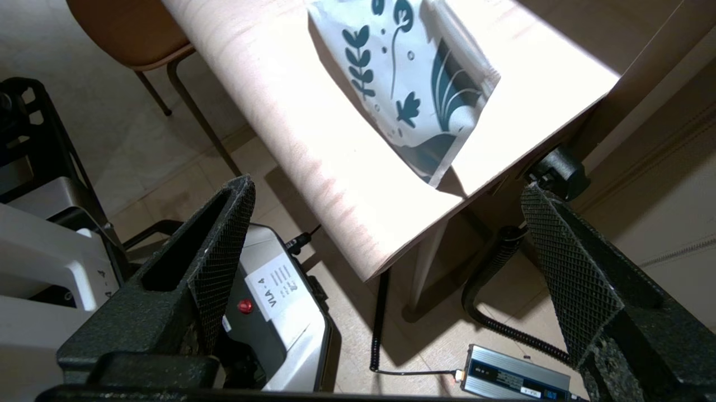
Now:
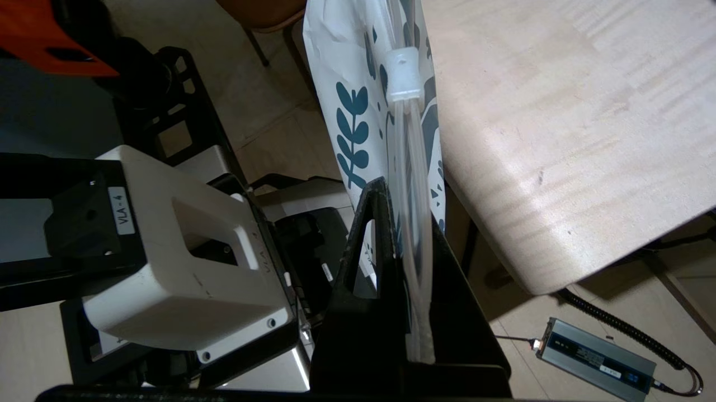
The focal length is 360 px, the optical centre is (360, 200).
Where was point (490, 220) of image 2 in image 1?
[315, 203]
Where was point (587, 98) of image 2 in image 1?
hidden
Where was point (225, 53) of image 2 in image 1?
[124, 104]
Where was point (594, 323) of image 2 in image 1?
[511, 344]
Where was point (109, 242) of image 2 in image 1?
out of view
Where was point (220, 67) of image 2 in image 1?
[117, 118]
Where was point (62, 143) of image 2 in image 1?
out of view
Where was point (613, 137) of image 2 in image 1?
hidden
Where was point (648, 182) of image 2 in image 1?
hidden
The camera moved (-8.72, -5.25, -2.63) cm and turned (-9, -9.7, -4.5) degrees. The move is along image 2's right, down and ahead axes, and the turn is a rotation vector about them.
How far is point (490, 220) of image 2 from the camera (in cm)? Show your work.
Match in image 1: (315, 203)
Lens distortion: small
With the camera's turn undone = (315, 203) rotated by (9, 9.7, 4.5) degrees = (378, 145)
Disparity in x = 378 - 490 = -112 px
Pixels from centre = 378 - 360 = 18 px
Depth = (focal length × move right - pixels from centre × move ahead) / disparity = (360 × (-8.72) - 18 × (-2.63)) / (-112) = (-3139.2 - (-47.34)) / (-112) = -3091.86 / (-112) = 27.6 cm
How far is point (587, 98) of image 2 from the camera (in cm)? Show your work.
Match in image 1: hidden, so can't triangulate
Depth by eye ≈ 25.9 cm
